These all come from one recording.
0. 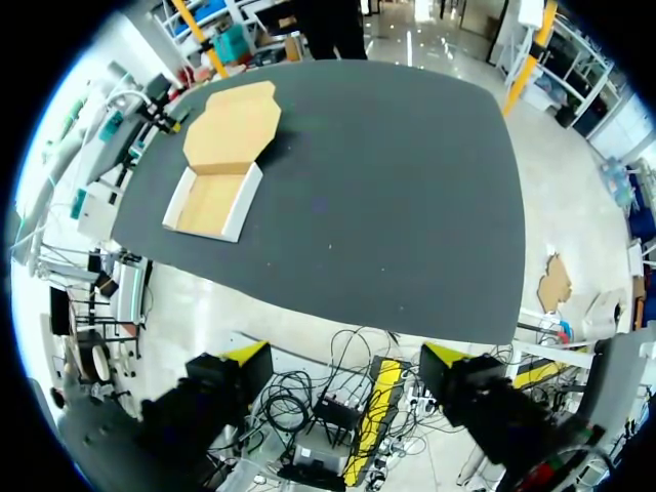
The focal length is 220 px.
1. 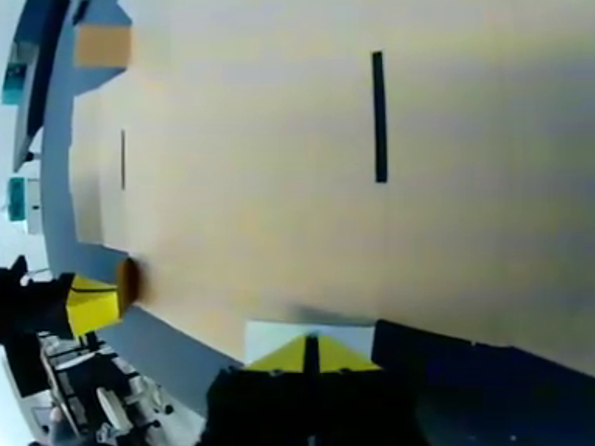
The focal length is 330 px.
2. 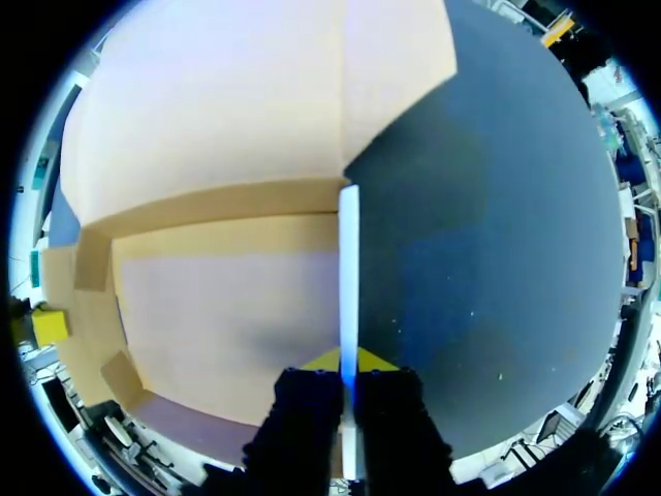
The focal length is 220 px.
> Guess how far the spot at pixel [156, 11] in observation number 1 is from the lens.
Its depth is about 7.2 inches.
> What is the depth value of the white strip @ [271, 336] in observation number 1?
Around 5.2 inches.
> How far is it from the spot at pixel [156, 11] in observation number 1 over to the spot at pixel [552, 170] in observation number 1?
~9.9 inches
